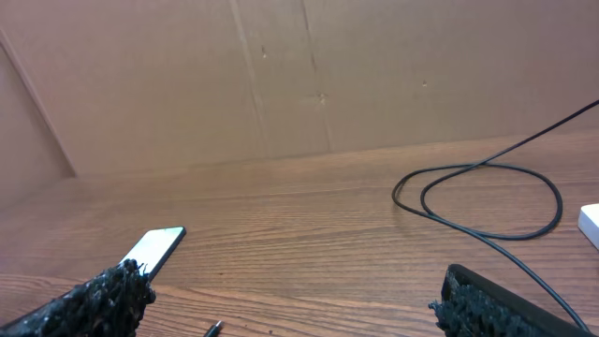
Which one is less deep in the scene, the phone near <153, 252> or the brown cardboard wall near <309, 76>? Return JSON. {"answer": "phone"}
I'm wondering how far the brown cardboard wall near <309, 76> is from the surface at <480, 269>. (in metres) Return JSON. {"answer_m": 0.438}
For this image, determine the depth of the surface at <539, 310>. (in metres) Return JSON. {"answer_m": 0.065}
